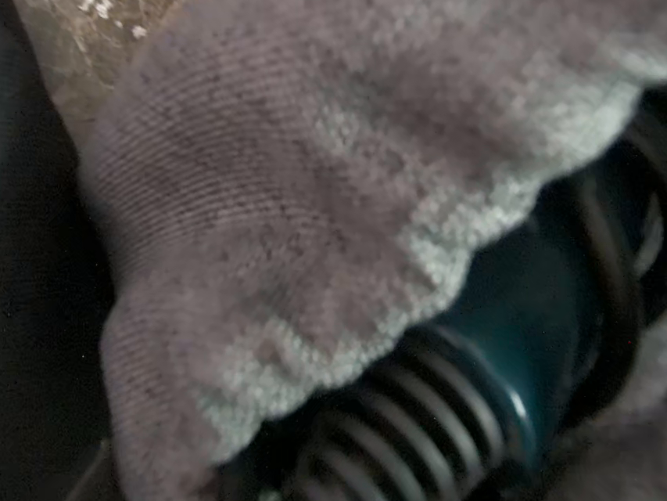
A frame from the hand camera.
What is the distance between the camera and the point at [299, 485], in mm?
Roughly 71 mm.
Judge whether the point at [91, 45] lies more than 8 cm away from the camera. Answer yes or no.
yes
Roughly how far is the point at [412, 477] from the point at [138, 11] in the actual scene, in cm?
I get 15.2 cm.
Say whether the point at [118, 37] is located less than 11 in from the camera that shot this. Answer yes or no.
yes
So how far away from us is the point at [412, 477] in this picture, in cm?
Looks like 7.2 cm.
